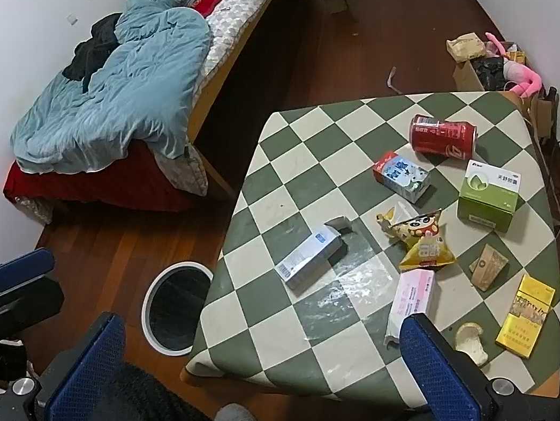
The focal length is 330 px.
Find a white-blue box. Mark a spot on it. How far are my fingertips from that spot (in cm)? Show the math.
Where the fingertips would meet: at (264, 311), depth ≈ 12.9 cm
White-blue box: at (311, 256), depth ≈ 48.0 cm
Forward = object depth − fingertip depth = 48.0 − 12.9 = 35.1 cm
Right of the fingertips ≈ 7.2 cm
Down from the fingertips ≈ 1.7 cm
Straight-line distance = √(forward² + right² + down²) = √(35.1² + 7.2² + 1.7²) = 35.9 cm
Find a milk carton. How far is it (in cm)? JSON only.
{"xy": [402, 174], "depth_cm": 48.3}
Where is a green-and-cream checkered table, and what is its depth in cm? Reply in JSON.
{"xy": [297, 157], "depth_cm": 65.2}
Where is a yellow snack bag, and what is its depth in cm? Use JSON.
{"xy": [423, 238], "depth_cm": 39.7}
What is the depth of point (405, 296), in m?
0.387
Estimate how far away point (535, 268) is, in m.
0.340
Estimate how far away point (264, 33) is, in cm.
205.9
